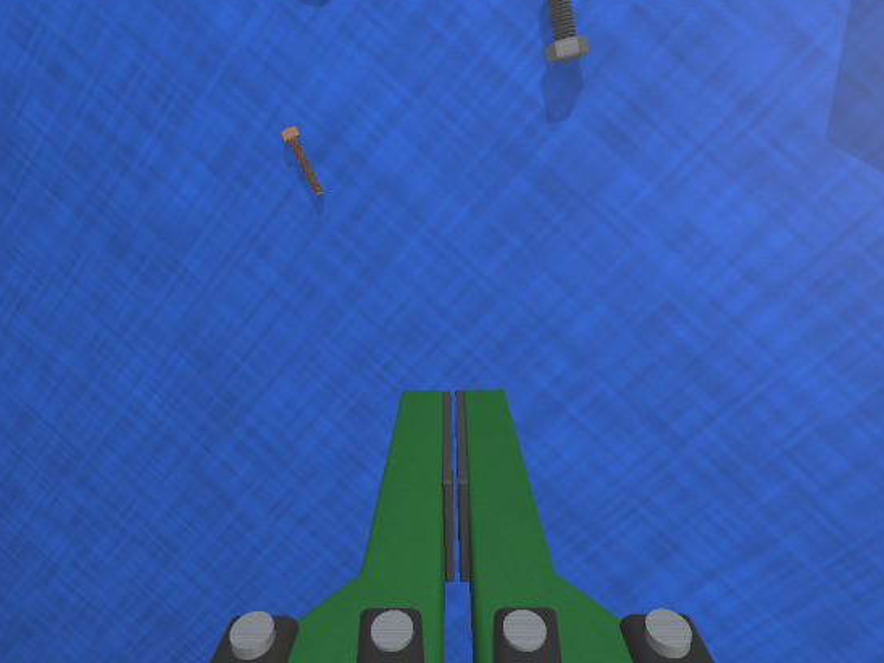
Work out how the tool tip must move in its own frame to touch the bolt at (300, 155). Use cm. A rough figure will do. -> left by 6, up by 4 and forward by 13
Work out how the tool tip must move in its own frame to touch pixel (804, 483). Use cm. A rough figure will do. -> right by 14, down by 8 and forward by 8
Work out how the tool tip must move in its own frame to touch the bolt at (562, 21). Use cm. A rough figure will do. -> right by 4, up by 9 and forward by 11
